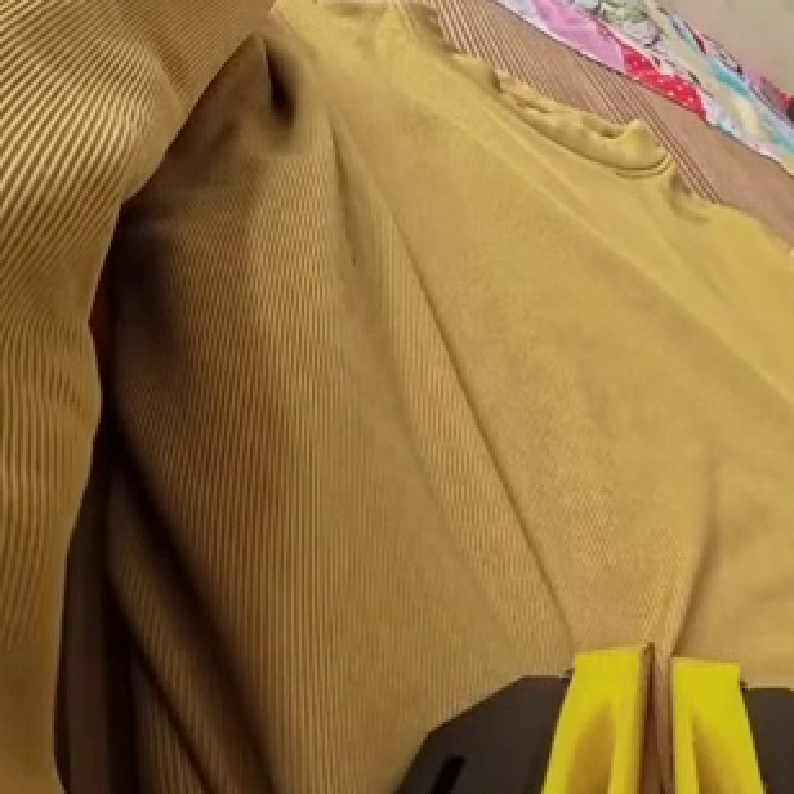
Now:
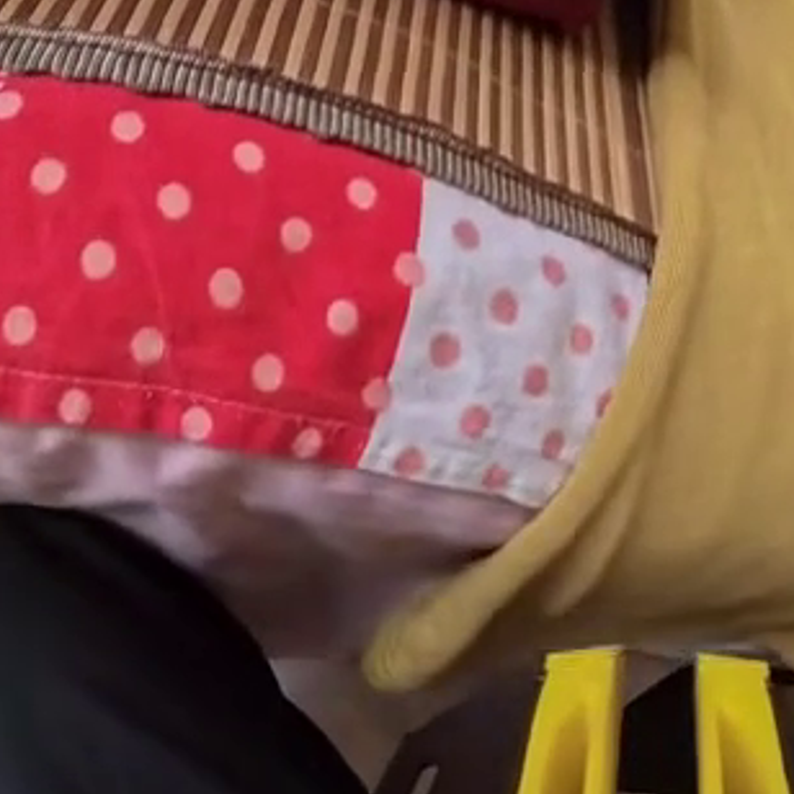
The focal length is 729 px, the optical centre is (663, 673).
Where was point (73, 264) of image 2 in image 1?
out of view
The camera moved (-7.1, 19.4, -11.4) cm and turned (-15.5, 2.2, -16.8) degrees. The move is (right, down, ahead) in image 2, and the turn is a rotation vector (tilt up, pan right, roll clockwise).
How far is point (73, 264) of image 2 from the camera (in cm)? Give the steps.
Same point in image 1: out of view, so can't triangulate
Depth by eye ≈ 10.4 cm
